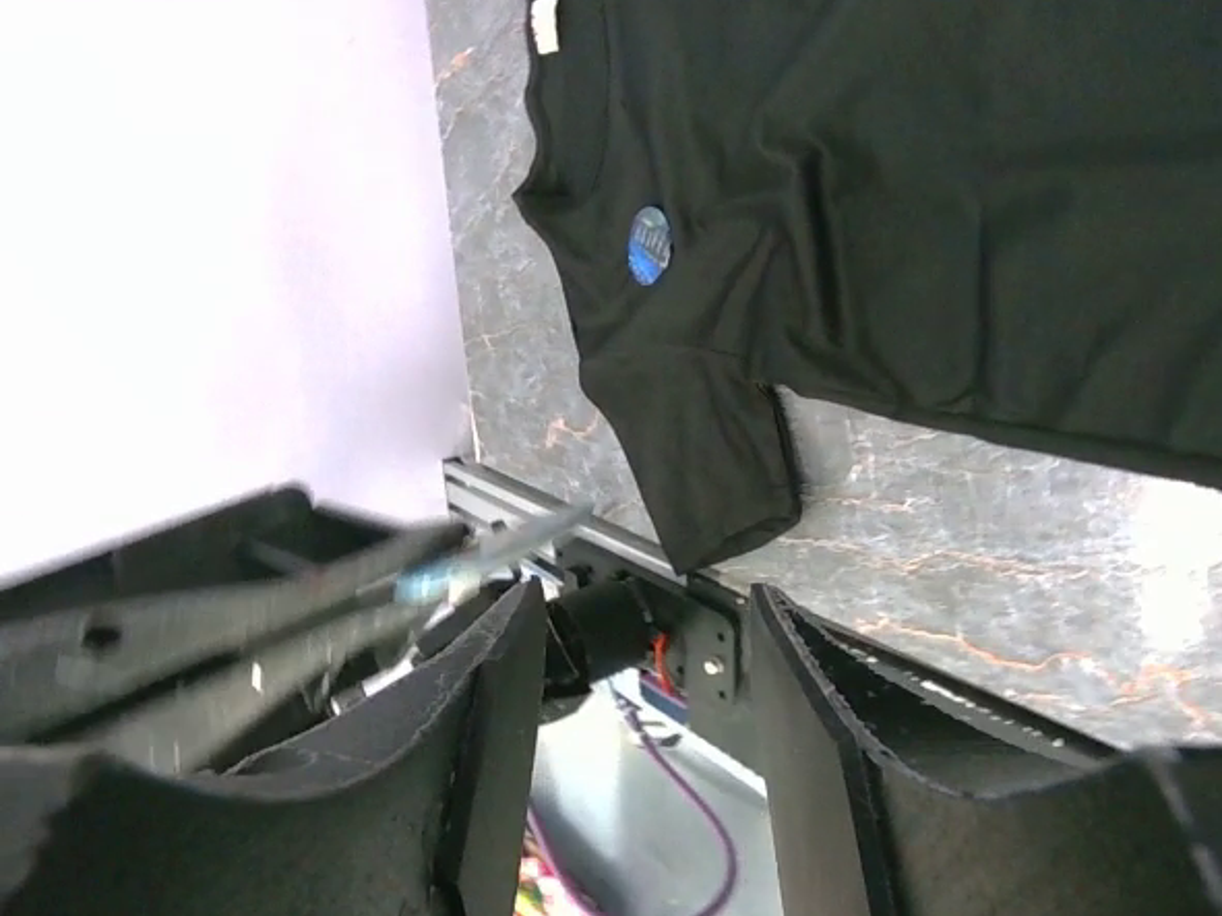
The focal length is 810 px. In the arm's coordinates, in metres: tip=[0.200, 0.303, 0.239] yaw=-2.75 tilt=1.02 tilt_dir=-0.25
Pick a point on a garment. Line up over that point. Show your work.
Garment: pixel (999, 214)
Going straight down, the gripper lands at: (1158, 414)
Offset right in the image ≈ -0.066 m
Offset up in the image ≈ 0.065 m
Image right, in the arm's axes = (cos(yaw), sin(yaw)) = (cos(-2.75), sin(-2.75)) = (-0.924, -0.382)
Image up, in the arm's axes = (-sin(yaw), cos(yaw)) = (0.382, -0.924)
Move = offset right × image right + offset up × image up = -0.066 × (-0.924, -0.382) + 0.065 × (0.382, -0.924) = (0.086, -0.035) m
Target = tip + move = (0.200, 0.303) + (0.086, -0.035) = (0.286, 0.268) m
Distance to move = √(0.086² + (-0.035)²) = 0.093 m
Already lined up (within 0.02 m)? 0.093 ≥ 0.02, so no
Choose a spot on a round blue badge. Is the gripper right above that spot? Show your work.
Round blue badge: pixel (650, 232)
Going straight down, the gripper lands at: (1158, 414)
Offset right in the image ≈ -0.274 m
Offset up in the image ≈ 0.055 m
Image right, in the arm's axes = (cos(yaw), sin(yaw)) = (cos(-2.75), sin(-2.75)) = (-0.924, -0.382)
Image up, in the arm's axes = (-sin(yaw), cos(yaw)) = (0.382, -0.924)
Move = offset right × image right + offset up × image up = -0.274 × (-0.924, -0.382) + 0.055 × (0.382, -0.924) = (0.274, 0.054) m
Target = tip + move = (0.200, 0.303) + (0.274, 0.054) = (0.474, 0.357) m
Distance to move = √(0.274² + 0.054²) = 0.279 m
Lined up (within 0.02 m)? 0.279 ≥ 0.02, so no
